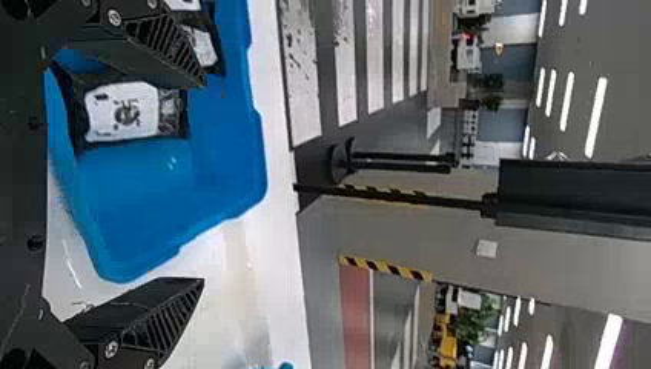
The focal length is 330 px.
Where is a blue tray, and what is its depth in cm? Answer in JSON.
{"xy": [152, 189], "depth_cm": 39.2}
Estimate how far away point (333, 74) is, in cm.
253.3
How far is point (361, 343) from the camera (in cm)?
376.4
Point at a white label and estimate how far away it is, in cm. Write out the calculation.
Pixel: (123, 103)
Edges: (88, 113), (158, 109)
Size in pixels = sqrt((158 - 88)^2 + (113 - 109)^2) = 70 px
Real size: about 6.2 cm
Distance from the camera = focal length * real size / size in pixels = 330 * 6.2 / 70 = 29.2 cm
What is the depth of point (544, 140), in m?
8.50
